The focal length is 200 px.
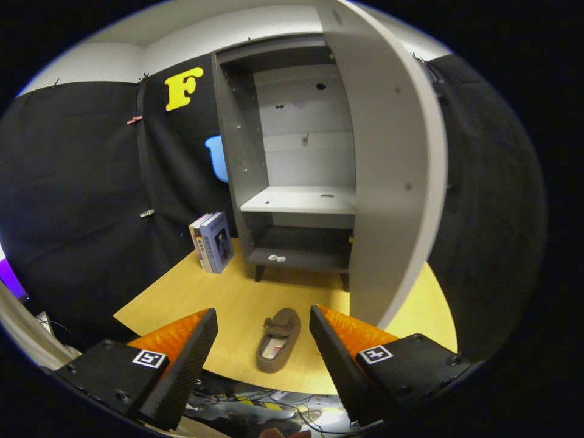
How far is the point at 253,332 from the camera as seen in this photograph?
1.465 feet

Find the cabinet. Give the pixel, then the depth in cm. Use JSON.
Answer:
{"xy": [294, 201], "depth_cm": 56.9}

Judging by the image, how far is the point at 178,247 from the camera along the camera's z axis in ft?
3.465

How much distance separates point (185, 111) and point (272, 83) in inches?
19.59

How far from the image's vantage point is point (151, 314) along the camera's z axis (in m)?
0.463

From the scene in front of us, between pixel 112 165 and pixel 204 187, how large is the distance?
0.536m

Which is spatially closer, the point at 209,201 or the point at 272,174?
the point at 272,174

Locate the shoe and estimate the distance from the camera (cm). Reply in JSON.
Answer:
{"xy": [280, 340], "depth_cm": 40.1}

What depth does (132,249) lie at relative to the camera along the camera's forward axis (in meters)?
0.818

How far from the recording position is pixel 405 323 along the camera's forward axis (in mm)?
428

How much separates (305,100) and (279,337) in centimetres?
85.2

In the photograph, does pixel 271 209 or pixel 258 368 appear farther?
pixel 271 209

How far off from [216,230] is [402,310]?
717mm

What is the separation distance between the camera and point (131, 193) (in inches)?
31.73

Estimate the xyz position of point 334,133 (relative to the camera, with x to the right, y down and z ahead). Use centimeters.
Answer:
(16.2, -34.7, 64.2)

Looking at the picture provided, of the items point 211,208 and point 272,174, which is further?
point 211,208

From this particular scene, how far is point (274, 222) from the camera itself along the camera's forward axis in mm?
845

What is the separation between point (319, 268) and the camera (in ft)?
1.804

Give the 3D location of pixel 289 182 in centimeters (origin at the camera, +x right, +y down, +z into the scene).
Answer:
(-0.6, -16.1, 76.2)
